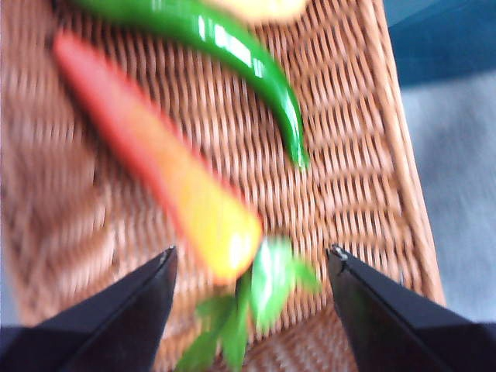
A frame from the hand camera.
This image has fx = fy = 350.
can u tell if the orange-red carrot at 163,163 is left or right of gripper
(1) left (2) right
(1) left

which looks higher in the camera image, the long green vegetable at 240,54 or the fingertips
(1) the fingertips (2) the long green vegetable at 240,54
(2) the long green vegetable at 240,54

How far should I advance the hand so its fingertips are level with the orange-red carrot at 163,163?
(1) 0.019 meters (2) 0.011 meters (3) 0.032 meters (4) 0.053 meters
(4) 0.053 meters

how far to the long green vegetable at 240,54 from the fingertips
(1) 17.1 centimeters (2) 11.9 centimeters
(2) 11.9 centimeters

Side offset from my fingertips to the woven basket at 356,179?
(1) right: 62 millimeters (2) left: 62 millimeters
(1) right: 62 millimeters

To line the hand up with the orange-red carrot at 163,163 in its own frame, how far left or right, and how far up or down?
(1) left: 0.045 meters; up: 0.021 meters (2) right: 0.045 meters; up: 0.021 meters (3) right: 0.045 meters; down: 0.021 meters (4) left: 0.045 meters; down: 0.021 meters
(1) left: 0.045 meters; up: 0.021 meters

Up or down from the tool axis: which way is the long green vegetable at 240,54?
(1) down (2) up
(2) up

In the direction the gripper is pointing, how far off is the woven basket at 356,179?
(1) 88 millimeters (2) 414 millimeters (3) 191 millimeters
(1) 88 millimeters

